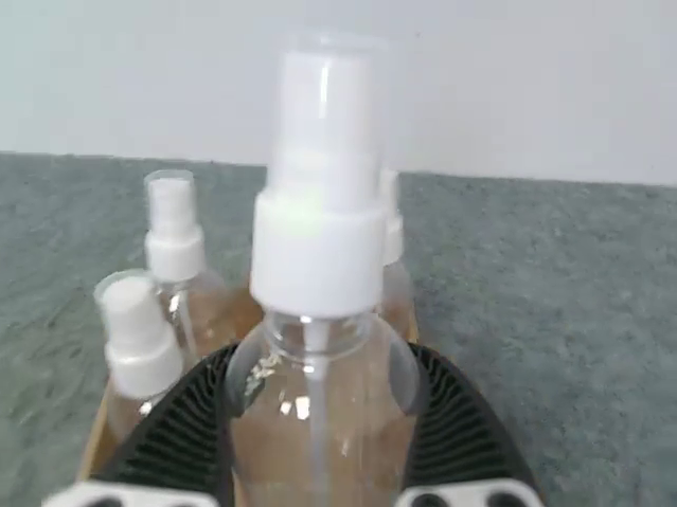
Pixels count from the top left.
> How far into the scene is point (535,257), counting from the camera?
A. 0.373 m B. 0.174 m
A
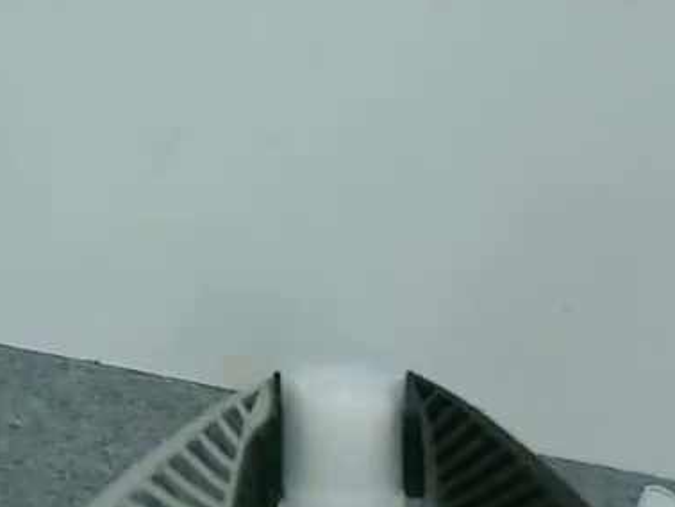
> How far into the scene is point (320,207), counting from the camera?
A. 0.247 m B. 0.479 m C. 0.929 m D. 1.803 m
B
